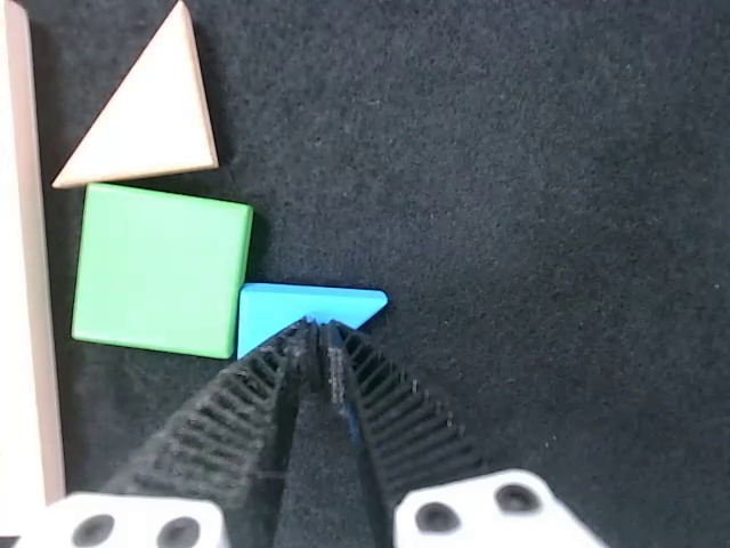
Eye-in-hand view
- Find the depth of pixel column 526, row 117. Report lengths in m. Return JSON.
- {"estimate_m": 0.129}
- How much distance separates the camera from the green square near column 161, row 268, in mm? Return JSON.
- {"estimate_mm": 118}
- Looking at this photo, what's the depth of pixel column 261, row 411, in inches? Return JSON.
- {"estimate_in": 3.8}
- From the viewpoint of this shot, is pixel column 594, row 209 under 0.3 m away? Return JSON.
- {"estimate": true}
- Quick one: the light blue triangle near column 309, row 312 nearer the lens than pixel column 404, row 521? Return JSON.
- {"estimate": false}
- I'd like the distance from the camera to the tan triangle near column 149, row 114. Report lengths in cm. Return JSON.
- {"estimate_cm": 11.8}
